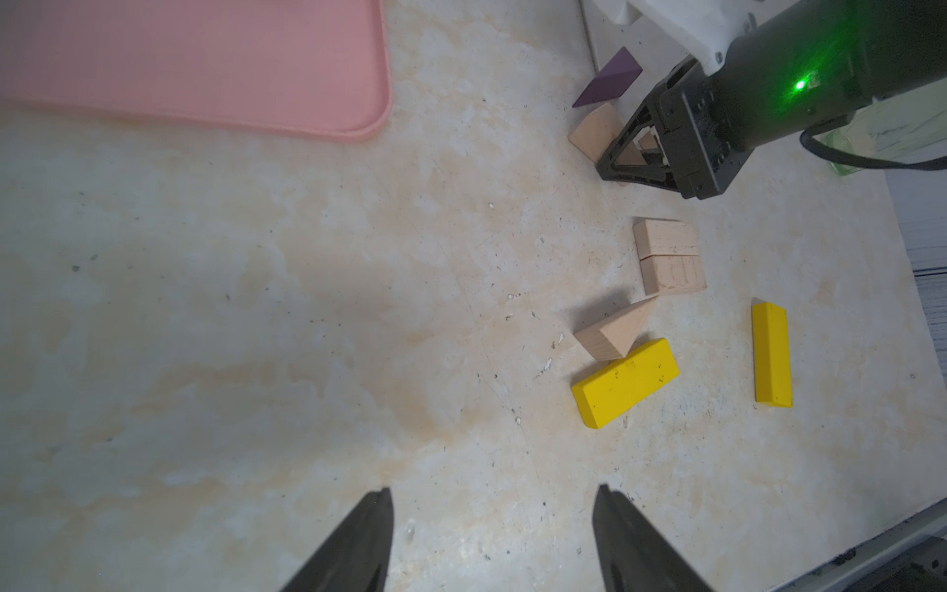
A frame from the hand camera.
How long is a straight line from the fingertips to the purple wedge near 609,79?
31.2 cm.
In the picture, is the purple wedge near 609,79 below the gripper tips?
No.
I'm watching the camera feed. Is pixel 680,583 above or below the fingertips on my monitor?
Below.
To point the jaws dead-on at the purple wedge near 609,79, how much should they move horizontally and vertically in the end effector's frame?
10.9 cm to the right and 12.1 cm up.
